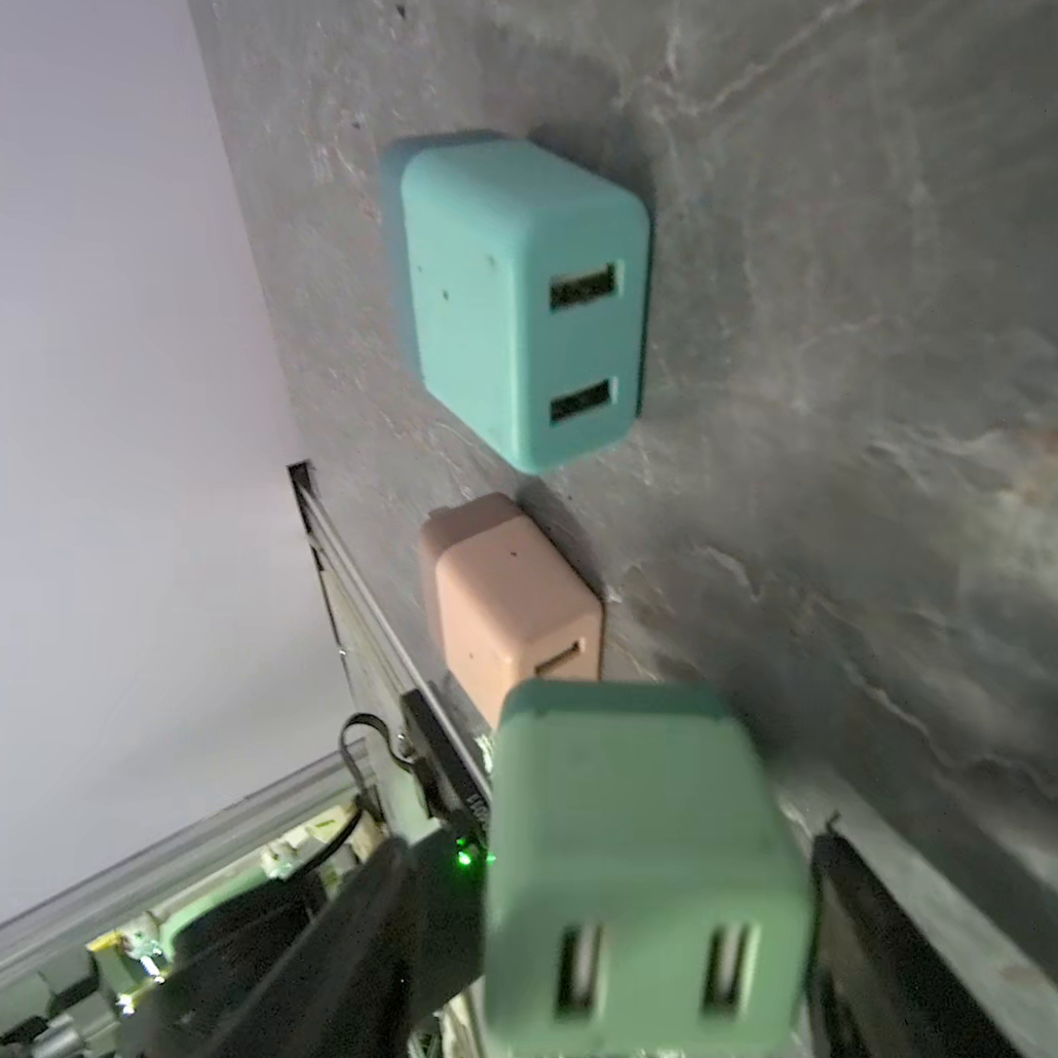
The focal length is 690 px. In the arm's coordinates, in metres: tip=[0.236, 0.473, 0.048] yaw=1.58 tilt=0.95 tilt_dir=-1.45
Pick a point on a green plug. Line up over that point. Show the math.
Green plug: at (645, 881)
Spot straight below the gripper: (785, 755)
Offset right in the image ≈ 0.008 m (measured in the arm's xy plane; from this camera angle, the point appears left of the landing spot)
Offset up in the image ≈ 0.013 m (measured in the arm's xy plane; from this camera angle, the point appears below the landing spot)
Image right, in the arm's axes = (cos(yaw), sin(yaw)) = (cos(1.58), sin(1.58)) = (-0.009, 1.000)
Image up, in the arm's axes = (-sin(yaw), cos(yaw)) = (-1.000, -0.009)
Move = offset right × image right + offset up × image up = 0.008 × (-0.009, 1.000) + 0.013 × (-1.000, -0.009) = (-0.013, 0.008) m
Target = tip + move = (0.236, 0.473) + (-0.013, 0.008) = (0.223, 0.481) m
Length of the move = √((-0.013)² + 0.008²) = 0.015 m
Lined up to begin with (within 0.02 m)? 0.015 < 0.02, so yes
